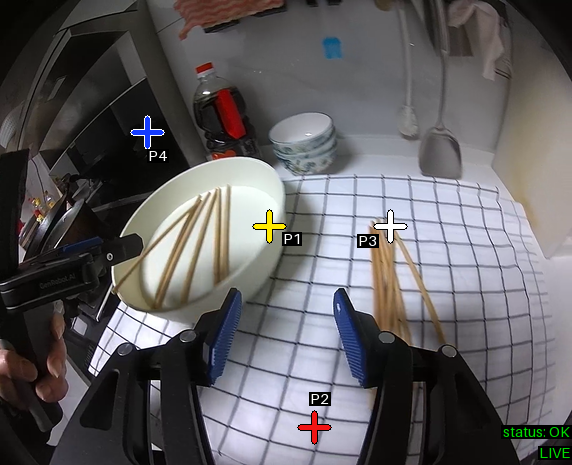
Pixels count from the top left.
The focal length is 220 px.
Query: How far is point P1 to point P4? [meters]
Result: 0.375 m
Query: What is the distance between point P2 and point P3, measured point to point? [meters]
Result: 0.278 m
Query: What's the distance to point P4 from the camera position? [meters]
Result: 0.377 m
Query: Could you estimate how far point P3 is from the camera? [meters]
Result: 0.296 m
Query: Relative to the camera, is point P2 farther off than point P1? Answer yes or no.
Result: No
